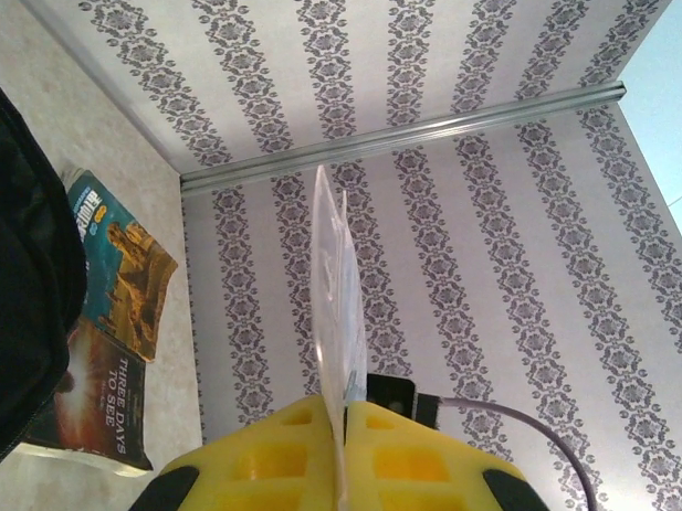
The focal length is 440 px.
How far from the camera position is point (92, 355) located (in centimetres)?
45.7

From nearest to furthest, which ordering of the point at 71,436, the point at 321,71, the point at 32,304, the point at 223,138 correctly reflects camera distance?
the point at 32,304 < the point at 71,436 < the point at 321,71 < the point at 223,138

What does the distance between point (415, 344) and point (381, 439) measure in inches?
30.31

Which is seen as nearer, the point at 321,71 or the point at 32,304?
the point at 32,304

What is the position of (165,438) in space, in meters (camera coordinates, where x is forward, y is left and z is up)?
(0.592, 0.244, -0.254)

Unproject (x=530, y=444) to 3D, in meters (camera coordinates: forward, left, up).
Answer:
(0.753, -0.331, -0.331)

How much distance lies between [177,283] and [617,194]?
2.828 ft

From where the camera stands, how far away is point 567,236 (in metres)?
0.852

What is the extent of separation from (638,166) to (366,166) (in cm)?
55.3

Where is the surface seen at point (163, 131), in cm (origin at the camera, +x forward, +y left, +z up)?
(79.6, 32.7, 22.7)

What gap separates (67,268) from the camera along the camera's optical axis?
12.53 inches

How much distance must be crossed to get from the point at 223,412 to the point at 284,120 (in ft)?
1.859

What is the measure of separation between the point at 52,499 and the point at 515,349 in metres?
0.718

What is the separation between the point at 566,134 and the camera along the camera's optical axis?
0.917 meters

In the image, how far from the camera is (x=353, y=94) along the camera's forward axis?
0.808 m

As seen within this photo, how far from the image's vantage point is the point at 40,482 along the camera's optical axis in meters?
0.366

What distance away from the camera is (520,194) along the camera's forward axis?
886 millimetres

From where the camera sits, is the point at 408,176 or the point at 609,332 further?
the point at 408,176

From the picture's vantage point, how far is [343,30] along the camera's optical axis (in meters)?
0.664

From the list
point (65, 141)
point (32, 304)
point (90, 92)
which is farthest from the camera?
point (90, 92)

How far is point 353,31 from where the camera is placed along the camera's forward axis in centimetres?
67.0

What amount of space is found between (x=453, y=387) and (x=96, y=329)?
0.591 meters

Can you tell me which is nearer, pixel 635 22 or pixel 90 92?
pixel 90 92
